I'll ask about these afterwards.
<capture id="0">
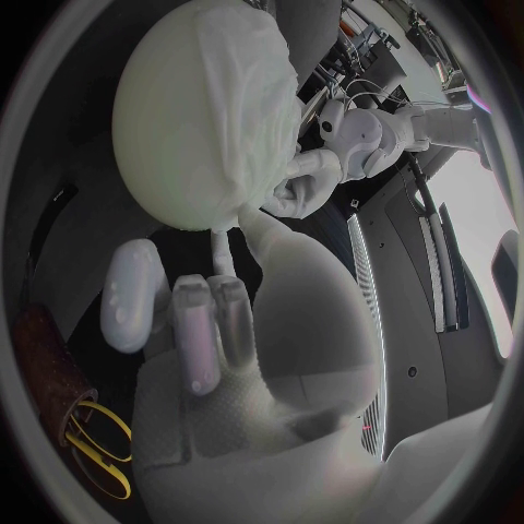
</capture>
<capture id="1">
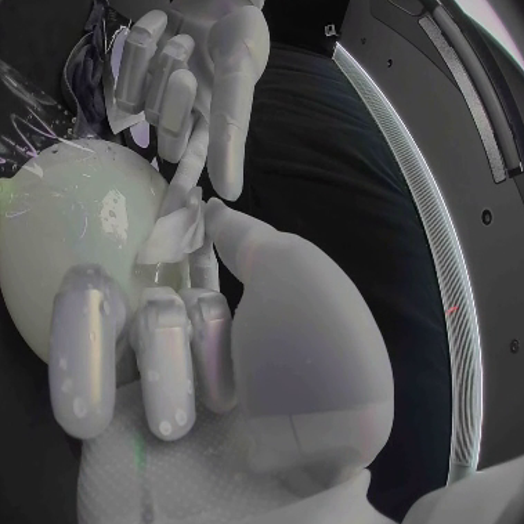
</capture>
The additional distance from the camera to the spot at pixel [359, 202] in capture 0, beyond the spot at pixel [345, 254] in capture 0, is 0.62 m.
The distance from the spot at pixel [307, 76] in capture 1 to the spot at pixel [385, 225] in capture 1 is 1.27 m.
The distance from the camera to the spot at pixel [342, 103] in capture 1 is 1.38 m.
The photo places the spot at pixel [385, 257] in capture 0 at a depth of 1.44 m.
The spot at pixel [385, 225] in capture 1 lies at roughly 1.02 m from the camera.
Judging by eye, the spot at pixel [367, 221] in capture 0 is 2.04 m from the camera.
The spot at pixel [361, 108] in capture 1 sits 1.47 m from the camera.
